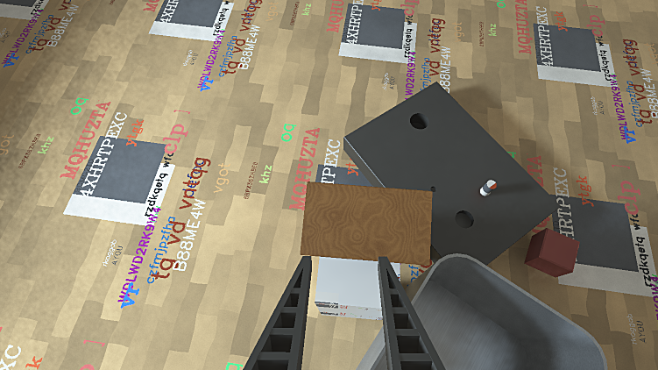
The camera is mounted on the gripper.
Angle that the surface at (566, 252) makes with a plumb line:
90°
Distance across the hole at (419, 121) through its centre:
1 in
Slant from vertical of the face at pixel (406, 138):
90°
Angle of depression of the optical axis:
66°
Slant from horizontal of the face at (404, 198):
13°
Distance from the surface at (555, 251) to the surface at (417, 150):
7 in
